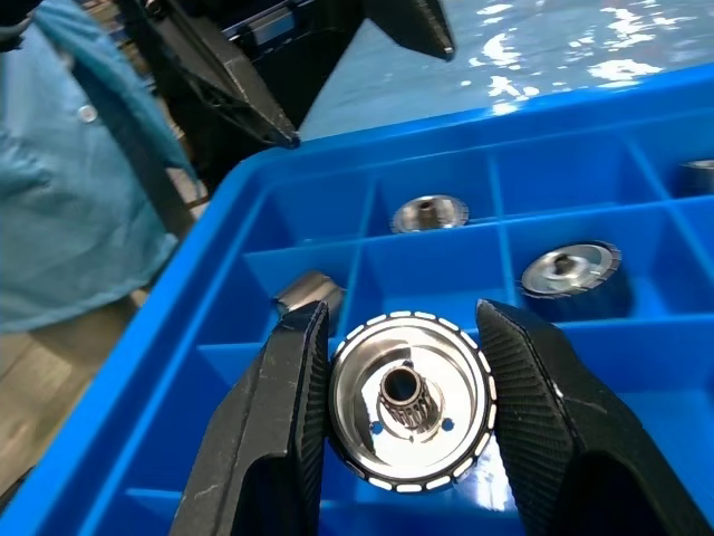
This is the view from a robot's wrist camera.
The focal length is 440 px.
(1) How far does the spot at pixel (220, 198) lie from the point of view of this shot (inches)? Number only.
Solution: 7.5
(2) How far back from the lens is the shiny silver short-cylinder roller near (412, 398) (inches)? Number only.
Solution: 3.1
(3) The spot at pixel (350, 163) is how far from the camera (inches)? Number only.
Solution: 7.6
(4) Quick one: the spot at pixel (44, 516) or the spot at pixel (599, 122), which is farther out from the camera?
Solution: spot at pixel (599, 122)
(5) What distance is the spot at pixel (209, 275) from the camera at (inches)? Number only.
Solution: 6.5
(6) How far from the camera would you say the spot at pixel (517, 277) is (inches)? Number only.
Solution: 6.3
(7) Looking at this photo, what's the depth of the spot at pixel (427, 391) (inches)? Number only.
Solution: 3.2
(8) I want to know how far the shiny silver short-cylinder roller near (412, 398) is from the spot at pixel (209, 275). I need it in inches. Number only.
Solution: 4.3
